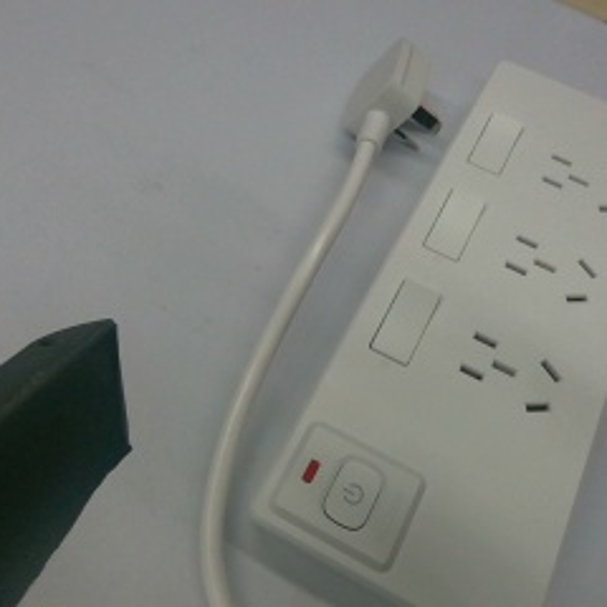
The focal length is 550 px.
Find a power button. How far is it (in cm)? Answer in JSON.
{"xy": [360, 479], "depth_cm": 15.8}
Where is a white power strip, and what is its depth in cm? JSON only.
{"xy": [423, 484], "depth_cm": 16.0}
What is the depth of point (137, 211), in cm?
22.3
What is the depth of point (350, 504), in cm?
15.5
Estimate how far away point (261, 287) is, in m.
0.212
